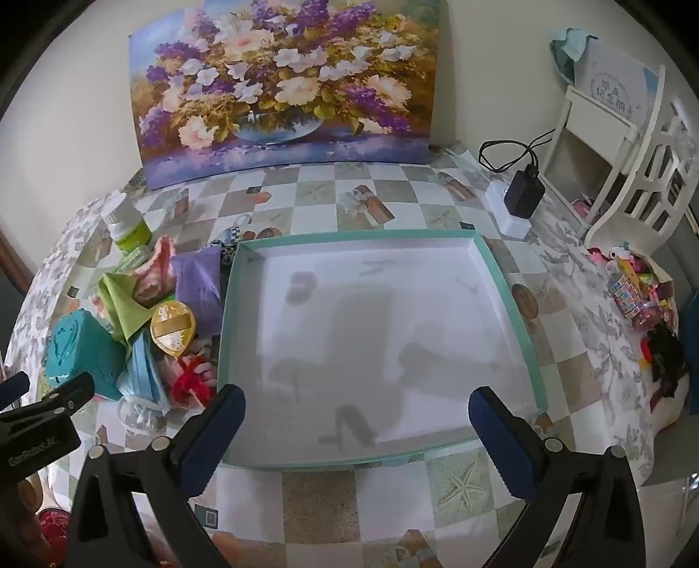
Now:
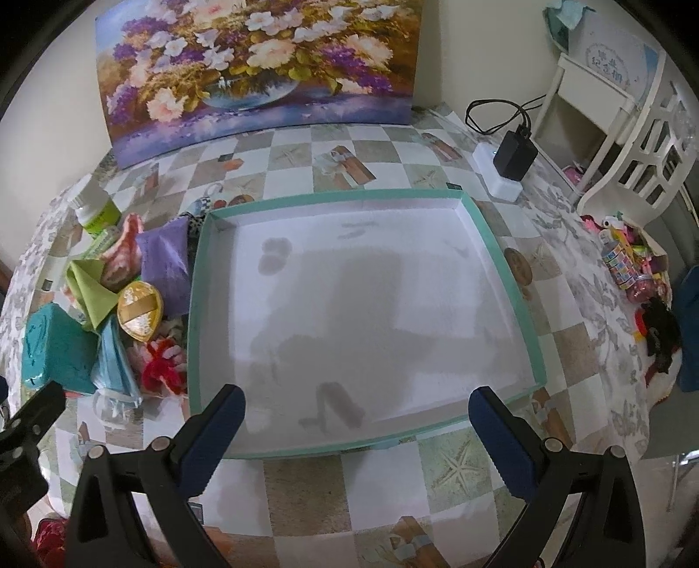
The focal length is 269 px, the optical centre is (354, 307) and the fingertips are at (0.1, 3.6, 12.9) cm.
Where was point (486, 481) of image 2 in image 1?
[488, 500]
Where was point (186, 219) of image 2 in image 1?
[219, 247]
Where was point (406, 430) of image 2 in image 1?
[416, 449]
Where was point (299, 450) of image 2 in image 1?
[314, 463]
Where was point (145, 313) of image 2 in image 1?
[178, 331]
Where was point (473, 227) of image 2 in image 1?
[483, 265]
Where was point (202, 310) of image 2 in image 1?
[232, 333]
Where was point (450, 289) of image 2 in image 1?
[460, 323]
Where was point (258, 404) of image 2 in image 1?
[281, 421]
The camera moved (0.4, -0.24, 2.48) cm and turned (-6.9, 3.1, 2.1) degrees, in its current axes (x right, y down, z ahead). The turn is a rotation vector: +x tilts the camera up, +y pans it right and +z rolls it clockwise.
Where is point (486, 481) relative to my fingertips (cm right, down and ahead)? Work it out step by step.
Match in image 1: (488, 500)
Lens distortion: too large to triangulate
Depth ≈ 17.6 cm
Right of the camera ≈ 11.4 cm
Down from the camera ≈ 15.0 cm
Offset = (right, down, depth) - fingertips = (11.4, 15.0, 17.6) - (0.1, 3.6, 12.9) = (11.3, 11.4, 4.7) cm
Between the fingers? no
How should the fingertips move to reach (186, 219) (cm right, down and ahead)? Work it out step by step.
Match in image 1: (219, 247)
Lens distortion: too large to triangulate
Depth ≈ 22.1 cm
Right of the camera ≈ -16.8 cm
Down from the camera ≈ -8.9 cm
Offset = (right, down, depth) - fingertips = (-16.8, -8.9, 22.1) - (0.1, 3.6, 12.9) = (-16.9, -12.5, 9.2) cm
Between the fingers? no
